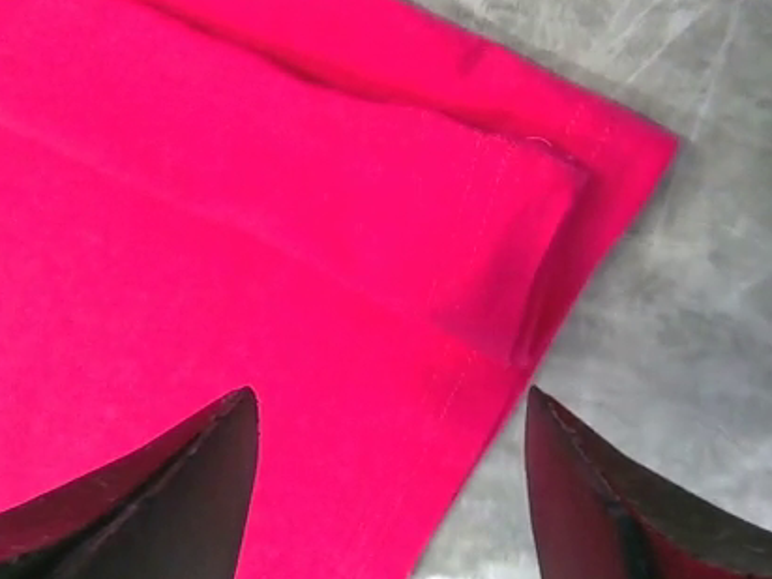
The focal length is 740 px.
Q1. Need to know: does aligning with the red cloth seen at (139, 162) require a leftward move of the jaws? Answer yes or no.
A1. yes

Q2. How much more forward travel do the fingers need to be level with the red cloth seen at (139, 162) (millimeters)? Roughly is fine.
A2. 65mm

